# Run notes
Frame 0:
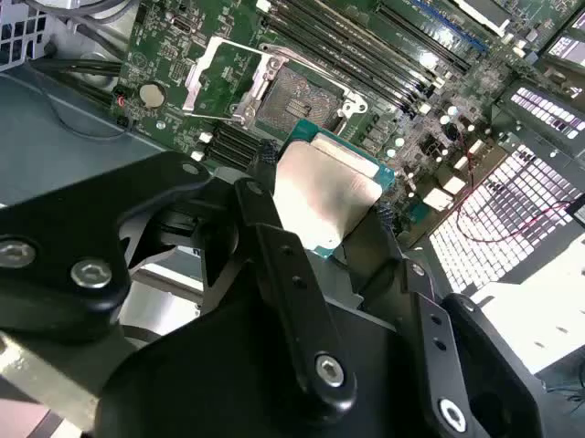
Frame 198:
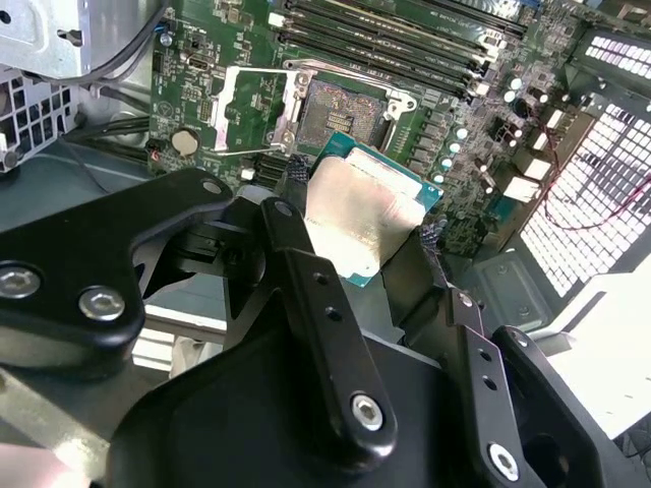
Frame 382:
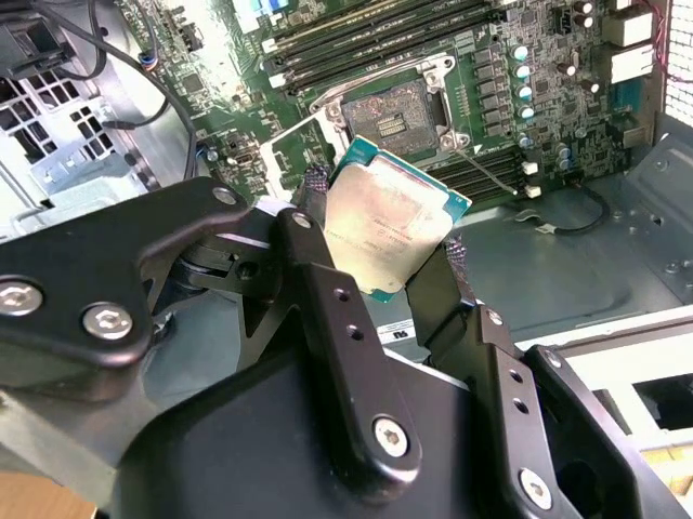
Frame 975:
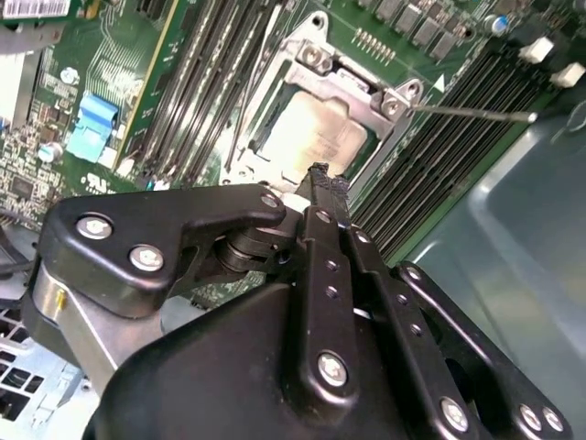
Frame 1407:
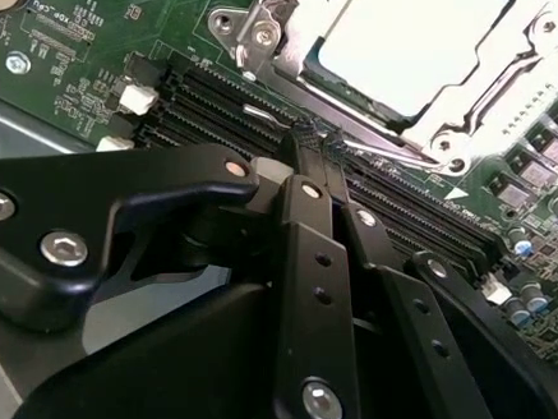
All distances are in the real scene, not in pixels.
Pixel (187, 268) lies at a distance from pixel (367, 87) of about 83 millimetres.
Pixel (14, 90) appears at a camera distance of 167 millimetres.
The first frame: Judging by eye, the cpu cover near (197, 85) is 256 millimetres from the camera.
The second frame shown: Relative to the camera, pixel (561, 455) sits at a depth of 87 millimetres.
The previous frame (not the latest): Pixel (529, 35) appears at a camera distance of 149 millimetres.
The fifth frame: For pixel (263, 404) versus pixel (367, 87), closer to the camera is pixel (263, 404).
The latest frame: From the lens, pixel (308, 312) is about 78 millimetres away.
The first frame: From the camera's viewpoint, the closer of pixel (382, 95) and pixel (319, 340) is pixel (319, 340).
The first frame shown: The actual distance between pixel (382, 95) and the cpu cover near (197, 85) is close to 149 millimetres.
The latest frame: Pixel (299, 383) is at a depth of 65 millimetres.
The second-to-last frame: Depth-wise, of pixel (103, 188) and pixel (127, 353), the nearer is pixel (127, 353).
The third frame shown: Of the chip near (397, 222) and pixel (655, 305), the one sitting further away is pixel (655, 305).
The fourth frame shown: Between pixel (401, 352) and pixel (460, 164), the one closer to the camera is pixel (401, 352).
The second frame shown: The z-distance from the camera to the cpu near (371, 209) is 143 millimetres.
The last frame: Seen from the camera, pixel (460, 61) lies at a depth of 153 millimetres.
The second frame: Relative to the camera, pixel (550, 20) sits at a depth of 269 millimetres.
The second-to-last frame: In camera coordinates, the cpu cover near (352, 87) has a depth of 172 millimetres.
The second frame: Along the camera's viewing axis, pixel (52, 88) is 285 millimetres out.
